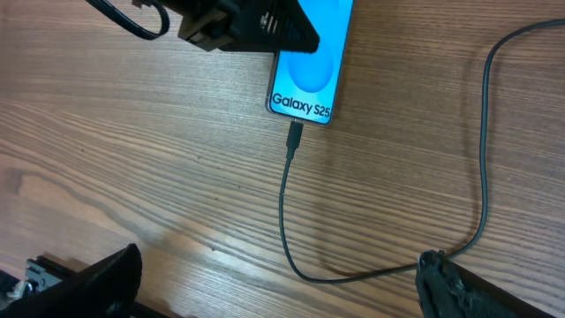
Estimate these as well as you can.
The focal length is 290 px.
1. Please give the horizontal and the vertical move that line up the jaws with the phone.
0.9 inches to the right, 1.0 inches up.
